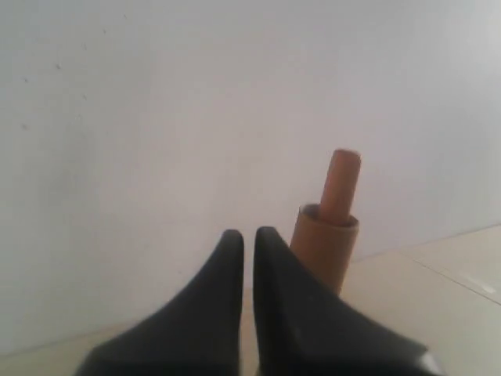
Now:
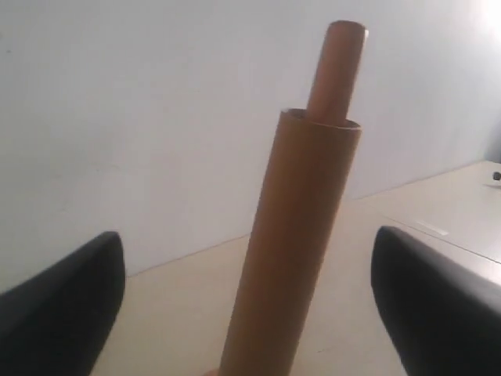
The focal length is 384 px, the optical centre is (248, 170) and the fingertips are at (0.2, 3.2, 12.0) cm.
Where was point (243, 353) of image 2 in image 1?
out of view
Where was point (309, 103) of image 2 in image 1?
[321, 201]
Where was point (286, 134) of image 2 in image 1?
[302, 229]
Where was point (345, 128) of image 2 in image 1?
[344, 227]
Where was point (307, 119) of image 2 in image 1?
[317, 217]
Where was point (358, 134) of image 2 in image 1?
[356, 232]
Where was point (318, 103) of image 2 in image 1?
[326, 203]
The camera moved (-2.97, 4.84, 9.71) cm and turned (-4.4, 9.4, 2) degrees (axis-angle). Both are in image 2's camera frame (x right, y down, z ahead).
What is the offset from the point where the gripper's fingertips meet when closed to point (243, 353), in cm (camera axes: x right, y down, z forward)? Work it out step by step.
In image 1: out of view, so can't triangulate
Depth by eye ≈ 26.4 cm
Right of the camera ≈ -0.4 cm
Down from the camera ≈ 12.4 cm
From the fingertips = (right, down, depth) - fingertips = (-0.4, 12.4, 26.4) - (0.2, 3.2, 12.0) = (-0.6, 9.2, 14.4) cm
Between the fingers? no
